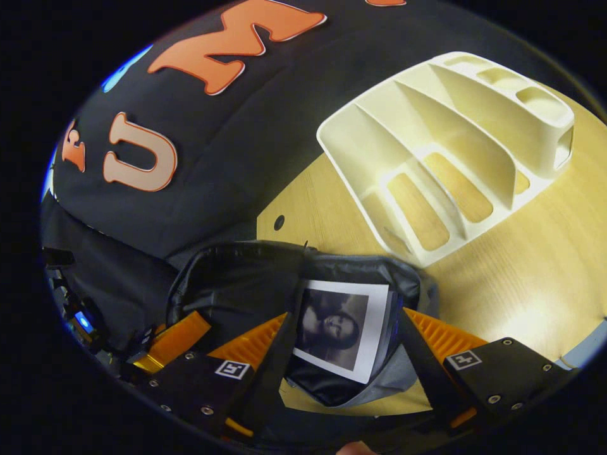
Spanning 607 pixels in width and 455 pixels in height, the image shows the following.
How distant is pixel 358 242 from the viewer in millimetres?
361

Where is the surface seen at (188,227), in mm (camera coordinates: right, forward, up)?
(-472, 725, 5)

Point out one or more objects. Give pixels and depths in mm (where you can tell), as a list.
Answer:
- bookshelf (449,146): 260 mm
- bag (234,285)

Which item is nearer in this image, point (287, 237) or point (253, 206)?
point (287, 237)

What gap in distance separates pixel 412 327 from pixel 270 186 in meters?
0.65

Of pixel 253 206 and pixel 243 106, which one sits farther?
pixel 253 206

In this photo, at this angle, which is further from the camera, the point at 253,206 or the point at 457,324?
the point at 253,206

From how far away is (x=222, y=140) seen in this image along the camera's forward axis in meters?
0.48

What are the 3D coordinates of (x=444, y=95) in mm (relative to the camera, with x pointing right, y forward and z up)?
(220, 206, 261)

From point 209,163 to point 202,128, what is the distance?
0.438ft

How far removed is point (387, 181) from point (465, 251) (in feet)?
0.69

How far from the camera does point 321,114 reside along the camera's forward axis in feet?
1.53

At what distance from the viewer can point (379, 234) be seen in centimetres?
19.0

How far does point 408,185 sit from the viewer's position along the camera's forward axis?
314mm

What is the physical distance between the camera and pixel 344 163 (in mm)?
289

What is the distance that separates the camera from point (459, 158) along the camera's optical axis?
0.24 metres

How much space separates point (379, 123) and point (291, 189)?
1.448ft

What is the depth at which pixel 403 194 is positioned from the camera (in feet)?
1.04
